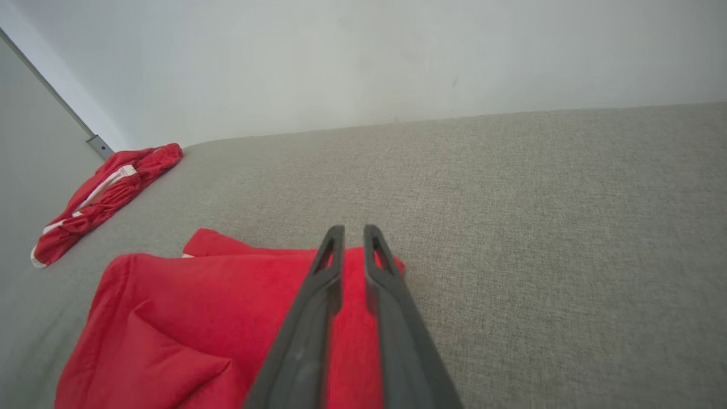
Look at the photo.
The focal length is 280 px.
Which of point (519, 382) and point (195, 129) is the camera farther from?

Probably point (195, 129).

Which of point (372, 92) and point (502, 122) is the camera farther from?

Probably point (372, 92).

Which of point (86, 164) and point (260, 73) is the camera farther from?

Probably point (86, 164).

I'm wondering how far point (519, 382) is from point (260, 73). A rough figure will do.

Estimated: 63cm.

I want to know how far point (372, 92) is from point (86, 164). A rough figure will do.

Best guess: 100cm.

Quick one: depth of point (366, 138)? A rough figure will do.

The depth is 35cm.

